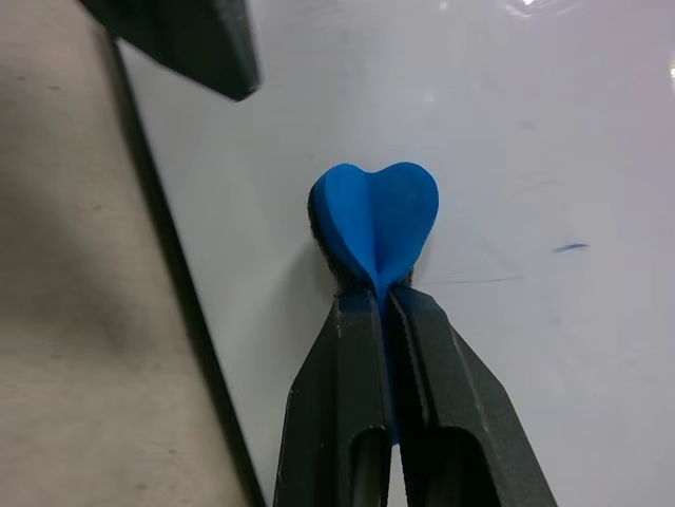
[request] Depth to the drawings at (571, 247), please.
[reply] Around 4.3 inches.
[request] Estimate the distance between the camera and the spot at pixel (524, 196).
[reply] 4.5 inches.
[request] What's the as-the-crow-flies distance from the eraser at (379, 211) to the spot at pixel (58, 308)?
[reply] Approximately 3.5 inches.
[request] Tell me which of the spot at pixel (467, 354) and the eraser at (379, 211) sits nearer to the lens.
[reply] The spot at pixel (467, 354), it seems.
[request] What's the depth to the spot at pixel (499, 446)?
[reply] Depth: 2.3 inches.
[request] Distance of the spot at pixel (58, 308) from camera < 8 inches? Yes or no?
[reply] yes
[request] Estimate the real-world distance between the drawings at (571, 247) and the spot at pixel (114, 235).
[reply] Around 5.3 inches.
